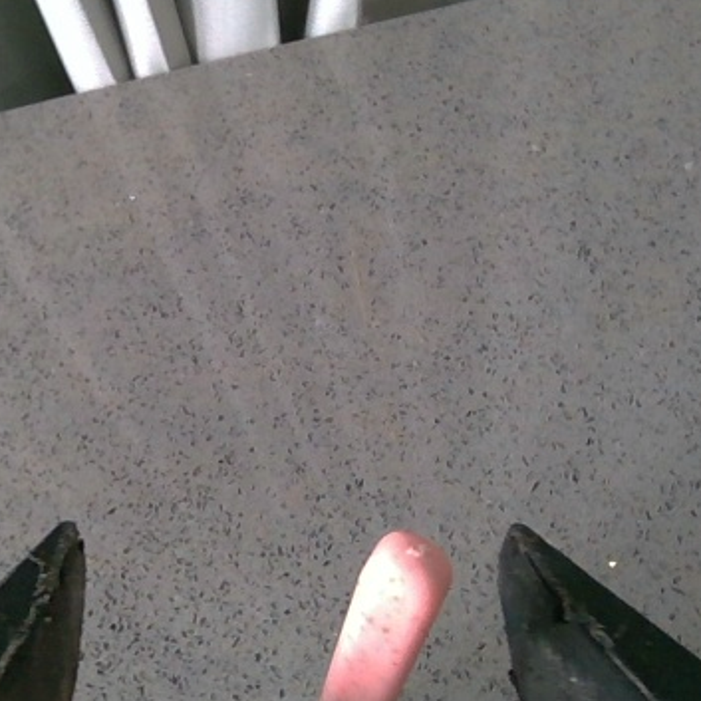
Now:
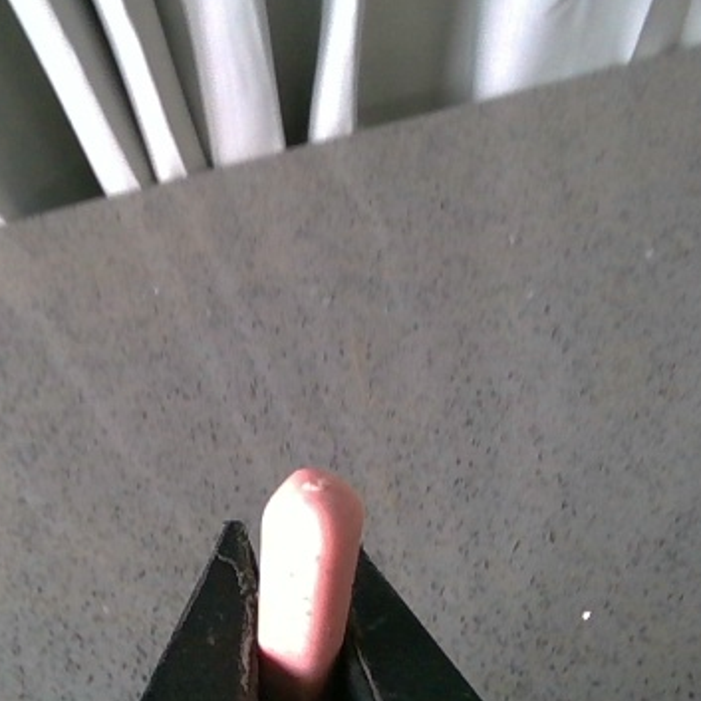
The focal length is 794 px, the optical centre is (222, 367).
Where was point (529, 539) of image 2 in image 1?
[549, 478]
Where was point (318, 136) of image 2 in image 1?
[318, 30]
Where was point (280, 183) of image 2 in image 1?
[274, 81]
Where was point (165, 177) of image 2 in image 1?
[144, 73]
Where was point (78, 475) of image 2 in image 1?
[41, 400]
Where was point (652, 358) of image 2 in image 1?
[690, 281]
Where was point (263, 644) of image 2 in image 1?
moved
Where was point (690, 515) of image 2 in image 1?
out of view
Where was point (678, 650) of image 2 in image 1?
out of view
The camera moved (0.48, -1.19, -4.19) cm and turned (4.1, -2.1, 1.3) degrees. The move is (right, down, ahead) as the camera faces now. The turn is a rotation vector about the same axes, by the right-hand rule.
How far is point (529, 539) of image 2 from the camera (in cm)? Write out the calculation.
In image 1: (549, 478)
Lens distortion: small
Without the rotation = (549, 478) rotated by (-4.1, 2.1, -1.3) degrees = (591, 531)
Shift in x = 591 − 529 = 62 px
Pixels from centre = 591 − 222 = 369 px
Depth = (focal length × move right − pixels from centre × move ahead) / shift = (794 × 0.48 − 369 × (-4.19)) / 62 = (381.12 − (-1546.11)) / 62 = 1927.23 / 62 = 31.1 cm
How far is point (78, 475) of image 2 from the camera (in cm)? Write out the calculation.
In image 1: (41, 400)
Lens distortion: small
Without the rotation = (41, 400) rotated by (-4.1, 2.1, -1.3) degrees = (72, 460)
Shift in y = 460 − 475 = -15 px
Pixels from centre = 460 − 367 = 93 px
Depth = (focal length × move down − pixels from centre × move ahead) / shift = (794 × (-1.19) − 93 × (-4.19)) / (-15) = (-944.86 − (-389.67)) / (-15) = -555.19 / (-15) = 37.0 cm
